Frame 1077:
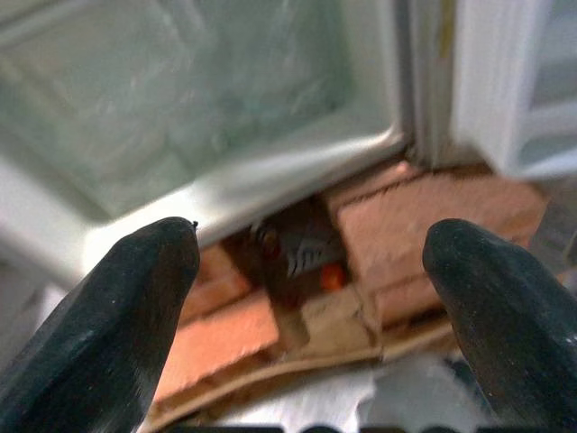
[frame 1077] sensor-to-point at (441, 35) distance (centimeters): 29.0
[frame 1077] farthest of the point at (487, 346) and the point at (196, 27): point at (196, 27)
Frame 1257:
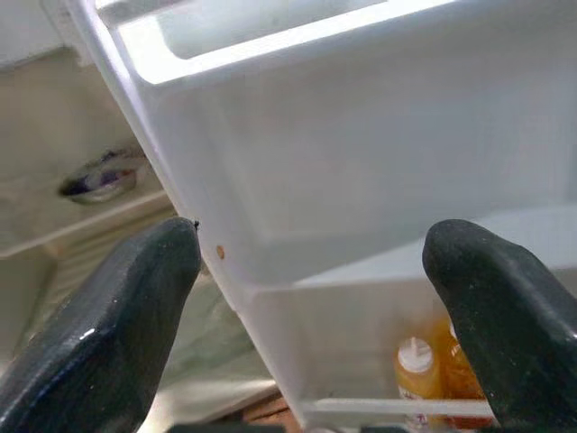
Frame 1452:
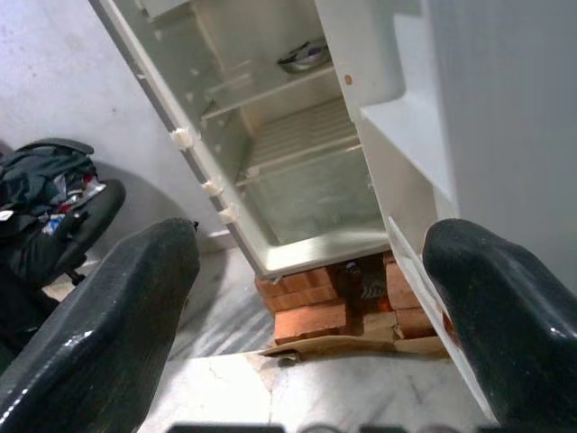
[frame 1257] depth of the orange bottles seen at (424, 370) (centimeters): 46.6
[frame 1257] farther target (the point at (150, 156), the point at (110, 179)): point at (110, 179)
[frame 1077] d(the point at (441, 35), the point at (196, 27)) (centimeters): 23.2
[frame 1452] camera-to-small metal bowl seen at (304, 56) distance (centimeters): 77.2
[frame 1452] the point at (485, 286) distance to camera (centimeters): 7.5
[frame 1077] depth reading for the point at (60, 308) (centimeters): 6.2
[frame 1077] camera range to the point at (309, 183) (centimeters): 43.8
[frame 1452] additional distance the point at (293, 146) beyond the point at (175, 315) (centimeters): 81.1
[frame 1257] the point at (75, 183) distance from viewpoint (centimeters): 58.5
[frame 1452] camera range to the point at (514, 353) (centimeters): 6.7
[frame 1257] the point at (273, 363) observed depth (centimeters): 46.4
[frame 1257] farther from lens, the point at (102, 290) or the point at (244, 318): point at (244, 318)
